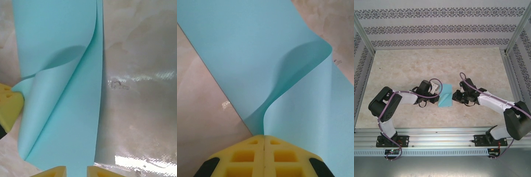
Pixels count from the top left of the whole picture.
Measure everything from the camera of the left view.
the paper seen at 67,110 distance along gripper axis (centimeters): 7.7
